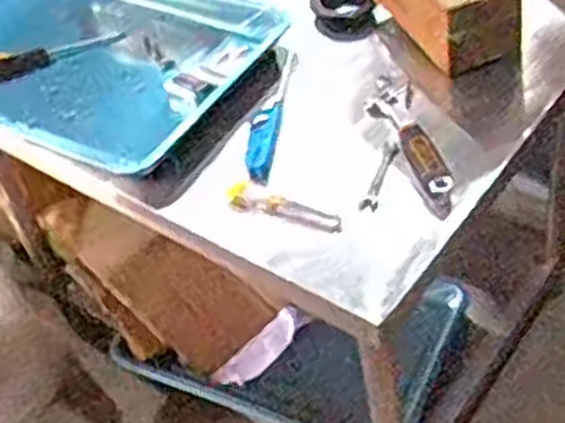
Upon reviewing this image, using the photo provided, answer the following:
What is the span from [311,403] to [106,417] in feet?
1.456

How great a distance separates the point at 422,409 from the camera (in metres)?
1.591

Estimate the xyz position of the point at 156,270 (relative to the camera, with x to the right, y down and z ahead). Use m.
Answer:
(-0.230, 0.109, 1.666)

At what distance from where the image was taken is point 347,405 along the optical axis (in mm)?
1509

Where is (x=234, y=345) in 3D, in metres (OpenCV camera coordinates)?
(-0.085, 0.245, 1.644)

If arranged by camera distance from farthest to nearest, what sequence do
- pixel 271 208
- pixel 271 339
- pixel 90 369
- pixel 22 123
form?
pixel 90 369 > pixel 271 339 > pixel 22 123 > pixel 271 208

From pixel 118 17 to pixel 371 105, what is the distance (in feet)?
1.628

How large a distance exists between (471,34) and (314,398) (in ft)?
2.330

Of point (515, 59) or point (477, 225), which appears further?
point (477, 225)

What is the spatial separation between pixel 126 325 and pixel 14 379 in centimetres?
22.7

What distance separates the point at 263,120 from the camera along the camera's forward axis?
3.955 feet

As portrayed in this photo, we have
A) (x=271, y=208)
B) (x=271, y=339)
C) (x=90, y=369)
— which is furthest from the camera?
(x=90, y=369)

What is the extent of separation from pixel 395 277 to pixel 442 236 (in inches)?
2.95

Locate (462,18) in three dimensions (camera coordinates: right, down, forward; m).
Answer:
(0.244, -0.262, 1.171)

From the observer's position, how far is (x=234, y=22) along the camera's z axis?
1.375 metres

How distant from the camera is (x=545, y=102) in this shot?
1186mm

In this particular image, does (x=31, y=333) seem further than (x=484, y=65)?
Yes

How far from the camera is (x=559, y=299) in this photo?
1.736m

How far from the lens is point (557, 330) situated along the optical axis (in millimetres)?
1725

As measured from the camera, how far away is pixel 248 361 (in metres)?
1.605

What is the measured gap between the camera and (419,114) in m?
1.206

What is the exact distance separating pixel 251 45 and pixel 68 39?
1.084ft

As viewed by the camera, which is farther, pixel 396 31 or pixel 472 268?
pixel 472 268
